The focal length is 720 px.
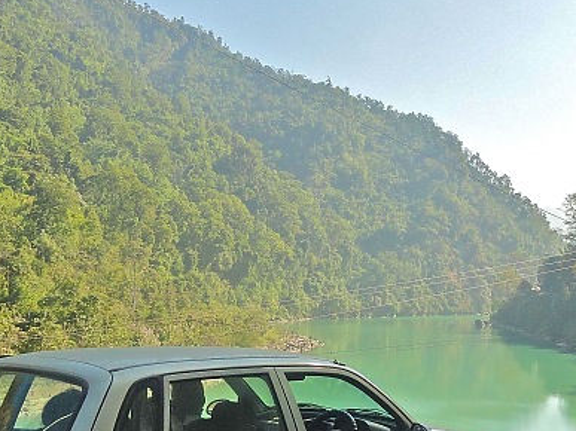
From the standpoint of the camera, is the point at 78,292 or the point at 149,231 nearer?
the point at 78,292

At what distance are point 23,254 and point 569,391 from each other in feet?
124

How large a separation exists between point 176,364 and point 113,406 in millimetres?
393

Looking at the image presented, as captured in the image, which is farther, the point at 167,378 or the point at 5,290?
the point at 5,290

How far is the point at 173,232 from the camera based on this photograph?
2925 inches

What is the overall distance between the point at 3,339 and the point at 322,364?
40.9m

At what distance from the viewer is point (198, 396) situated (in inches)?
124

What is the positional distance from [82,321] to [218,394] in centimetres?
4319

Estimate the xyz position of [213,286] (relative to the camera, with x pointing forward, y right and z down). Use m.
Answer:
(73.84, -7.51, 7.36)

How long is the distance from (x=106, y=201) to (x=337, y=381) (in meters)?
70.6

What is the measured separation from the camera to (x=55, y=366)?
10.3 feet

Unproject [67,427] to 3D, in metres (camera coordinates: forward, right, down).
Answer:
(2.75, -0.83, 0.81)

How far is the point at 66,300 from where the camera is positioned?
45.2m

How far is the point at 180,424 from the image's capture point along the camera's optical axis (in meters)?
2.99

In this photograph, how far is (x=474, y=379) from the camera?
51625 mm

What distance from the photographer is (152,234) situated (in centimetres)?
7320

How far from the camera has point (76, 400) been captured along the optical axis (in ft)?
9.33

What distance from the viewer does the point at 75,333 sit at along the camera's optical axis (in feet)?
145

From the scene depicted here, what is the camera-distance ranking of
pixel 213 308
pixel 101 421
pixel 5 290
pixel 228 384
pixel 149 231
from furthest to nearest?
pixel 149 231 → pixel 213 308 → pixel 5 290 → pixel 228 384 → pixel 101 421

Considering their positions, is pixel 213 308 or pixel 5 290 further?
pixel 213 308

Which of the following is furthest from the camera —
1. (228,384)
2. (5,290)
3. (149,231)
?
(149,231)

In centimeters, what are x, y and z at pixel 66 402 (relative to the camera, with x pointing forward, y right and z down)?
(289, -88, 75)

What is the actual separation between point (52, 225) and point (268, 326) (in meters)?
18.6
